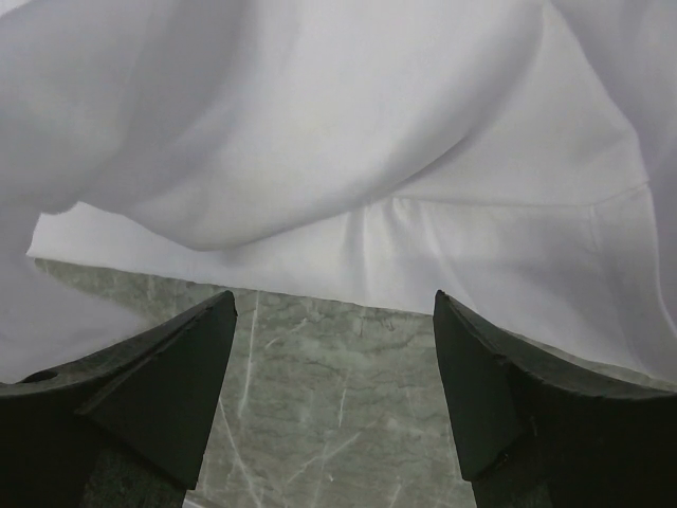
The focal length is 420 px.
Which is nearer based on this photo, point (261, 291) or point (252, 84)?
point (252, 84)

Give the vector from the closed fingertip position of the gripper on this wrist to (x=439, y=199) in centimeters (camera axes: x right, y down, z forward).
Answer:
(4.7, -4.2, 3.9)

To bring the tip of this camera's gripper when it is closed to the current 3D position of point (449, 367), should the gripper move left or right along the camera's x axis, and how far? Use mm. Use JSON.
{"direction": "right", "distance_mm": 36}

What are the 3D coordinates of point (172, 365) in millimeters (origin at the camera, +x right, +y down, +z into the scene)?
(-41, 27, 98)

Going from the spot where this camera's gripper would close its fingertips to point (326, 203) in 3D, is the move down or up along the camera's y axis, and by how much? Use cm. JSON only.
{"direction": "up", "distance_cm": 4.2}

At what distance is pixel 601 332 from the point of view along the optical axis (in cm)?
17.3

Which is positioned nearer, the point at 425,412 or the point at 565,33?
the point at 565,33

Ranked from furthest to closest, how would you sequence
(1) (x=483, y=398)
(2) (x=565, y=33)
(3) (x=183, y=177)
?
(3) (x=183, y=177)
(2) (x=565, y=33)
(1) (x=483, y=398)

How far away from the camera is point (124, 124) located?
218 mm

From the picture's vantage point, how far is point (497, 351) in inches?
3.55

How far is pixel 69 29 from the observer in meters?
0.198

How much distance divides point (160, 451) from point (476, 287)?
0.483ft

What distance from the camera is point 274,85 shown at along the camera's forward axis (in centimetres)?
19.4

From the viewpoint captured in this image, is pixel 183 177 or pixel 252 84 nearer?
pixel 252 84

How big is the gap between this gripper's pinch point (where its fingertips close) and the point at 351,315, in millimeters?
95

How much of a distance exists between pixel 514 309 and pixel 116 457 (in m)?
0.165

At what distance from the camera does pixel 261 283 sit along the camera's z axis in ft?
0.842

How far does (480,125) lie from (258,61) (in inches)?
4.19

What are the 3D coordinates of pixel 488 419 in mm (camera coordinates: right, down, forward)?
(31, 37, 91)

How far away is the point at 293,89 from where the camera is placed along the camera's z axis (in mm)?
191

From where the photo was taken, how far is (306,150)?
0.195m

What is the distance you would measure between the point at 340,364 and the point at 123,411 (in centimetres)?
18.7

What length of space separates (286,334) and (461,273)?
128 mm

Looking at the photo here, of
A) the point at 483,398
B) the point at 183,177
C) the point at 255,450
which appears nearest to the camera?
the point at 483,398

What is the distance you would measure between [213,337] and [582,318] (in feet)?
0.491

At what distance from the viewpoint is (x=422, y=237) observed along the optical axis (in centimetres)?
20.4

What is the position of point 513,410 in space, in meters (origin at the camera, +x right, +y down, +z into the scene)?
(0.031, 0.029, 0.076)
